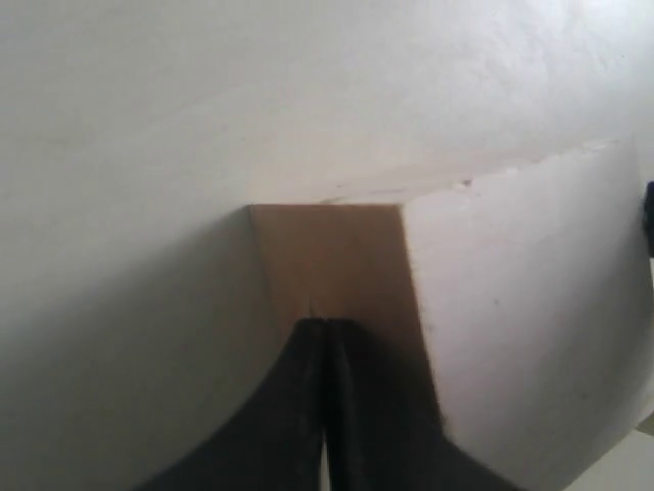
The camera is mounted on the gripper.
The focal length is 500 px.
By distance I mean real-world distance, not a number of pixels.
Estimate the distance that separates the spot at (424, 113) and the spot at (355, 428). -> 14.9 cm.
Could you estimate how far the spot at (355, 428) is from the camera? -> 7.3 cm.
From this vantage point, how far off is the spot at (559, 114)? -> 24.1 cm.
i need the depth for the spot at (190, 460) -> 6.4 cm.
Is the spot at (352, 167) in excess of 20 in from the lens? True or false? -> False.
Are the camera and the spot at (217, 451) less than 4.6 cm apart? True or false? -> False.
